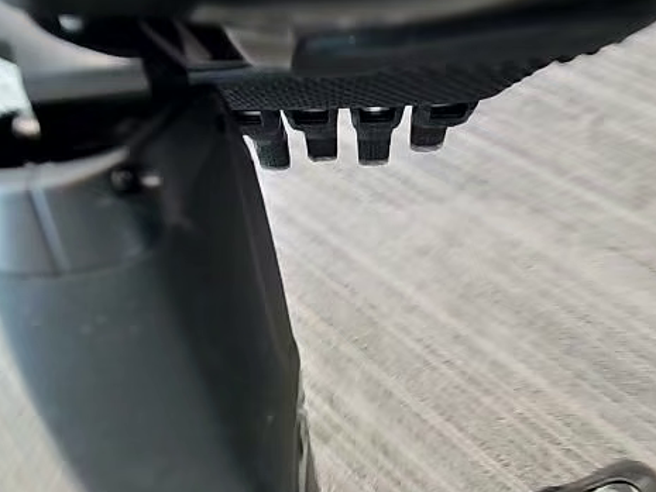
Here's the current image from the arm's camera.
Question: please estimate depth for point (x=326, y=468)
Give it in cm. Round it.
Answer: The depth is 59 centimetres.

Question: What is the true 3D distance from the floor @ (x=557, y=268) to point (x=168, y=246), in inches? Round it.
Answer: The distance is about 25 inches.

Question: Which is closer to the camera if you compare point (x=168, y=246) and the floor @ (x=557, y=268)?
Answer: That would be point (x=168, y=246).

